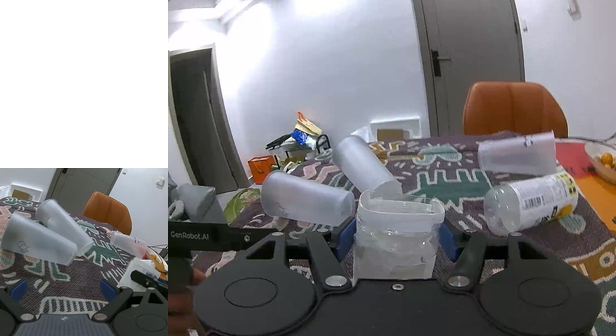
From the lens, the orange chair located at [109, 210] is about 938mm away.
In this image, the depth of the point at [136, 200] is roughly 1278mm.
In this image, the depth of the point at [127, 239] is roughly 477mm.
Measured in 3D, the distance from the point at [34, 264] to the orange chair located at [109, 210] is 839mm.
